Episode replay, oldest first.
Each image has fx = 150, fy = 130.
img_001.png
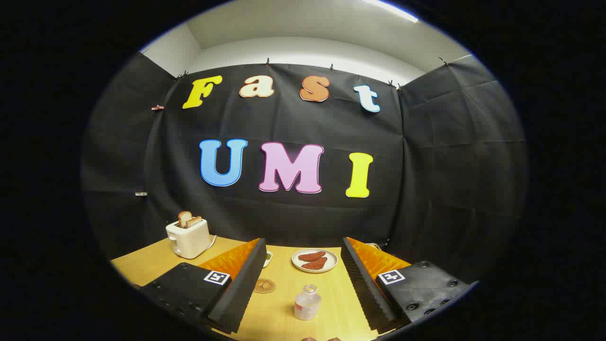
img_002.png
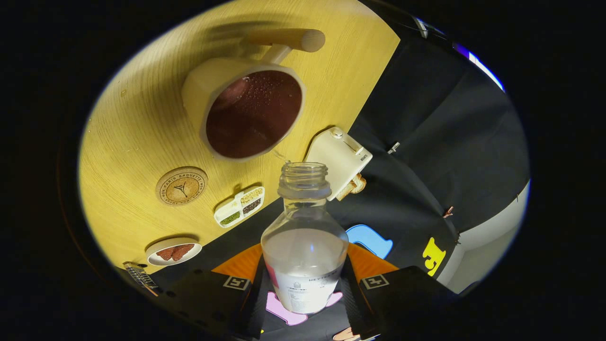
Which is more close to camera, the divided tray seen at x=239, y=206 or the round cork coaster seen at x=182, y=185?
The round cork coaster.
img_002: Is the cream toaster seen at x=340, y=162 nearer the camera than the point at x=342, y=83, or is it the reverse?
The point at x=342, y=83.
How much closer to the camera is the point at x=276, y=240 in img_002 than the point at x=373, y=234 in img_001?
30.9 in.
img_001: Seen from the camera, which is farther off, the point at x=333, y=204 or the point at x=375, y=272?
The point at x=333, y=204.
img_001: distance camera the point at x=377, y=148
35.1 in.
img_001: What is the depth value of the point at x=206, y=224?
22.9 in.
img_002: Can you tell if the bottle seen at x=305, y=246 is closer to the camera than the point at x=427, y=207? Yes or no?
Yes.
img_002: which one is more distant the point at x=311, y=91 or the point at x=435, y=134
The point at x=435, y=134.
